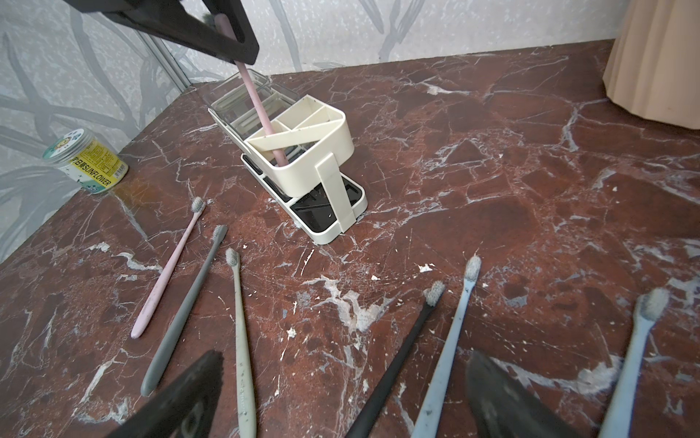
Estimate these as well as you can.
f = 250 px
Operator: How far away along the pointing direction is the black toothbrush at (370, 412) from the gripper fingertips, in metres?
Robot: About 0.043 metres.
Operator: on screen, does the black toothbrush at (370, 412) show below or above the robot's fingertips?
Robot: In the camera image, the black toothbrush at (370, 412) is below the robot's fingertips.
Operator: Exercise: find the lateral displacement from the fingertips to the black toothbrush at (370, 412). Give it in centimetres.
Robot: 2.1 centimetres right, approximately.
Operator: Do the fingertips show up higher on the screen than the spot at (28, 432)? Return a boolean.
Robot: True.
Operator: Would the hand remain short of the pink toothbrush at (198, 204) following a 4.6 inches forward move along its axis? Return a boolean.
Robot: true
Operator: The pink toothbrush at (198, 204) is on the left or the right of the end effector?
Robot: Left!
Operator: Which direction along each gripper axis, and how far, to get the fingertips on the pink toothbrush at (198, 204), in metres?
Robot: The gripper should go 0.218 metres left, 0.057 metres down and 0.276 metres forward.
